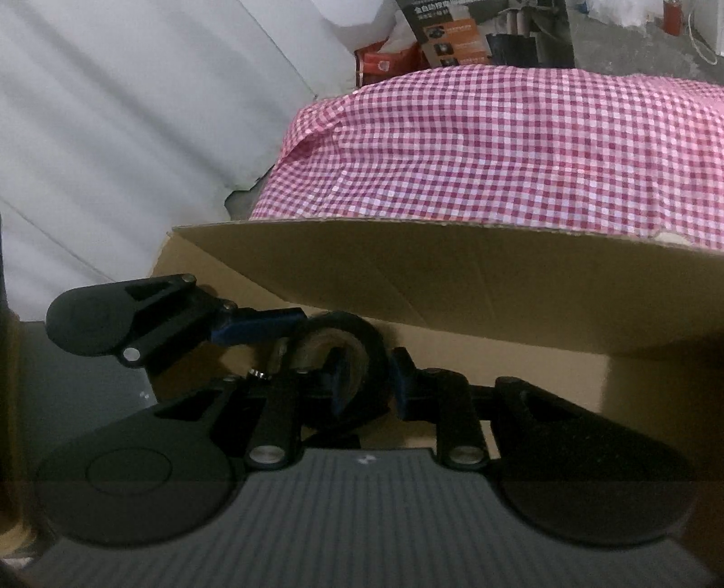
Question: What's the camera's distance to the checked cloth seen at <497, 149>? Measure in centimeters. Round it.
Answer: 22 centimeters

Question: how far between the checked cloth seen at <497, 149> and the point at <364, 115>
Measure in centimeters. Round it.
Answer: 12 centimeters

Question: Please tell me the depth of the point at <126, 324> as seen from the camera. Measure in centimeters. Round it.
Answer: 12 centimeters

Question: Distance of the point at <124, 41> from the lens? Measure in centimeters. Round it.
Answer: 61 centimeters

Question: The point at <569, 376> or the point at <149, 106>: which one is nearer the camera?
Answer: The point at <569, 376>

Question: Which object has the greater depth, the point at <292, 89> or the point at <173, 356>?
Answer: The point at <292, 89>

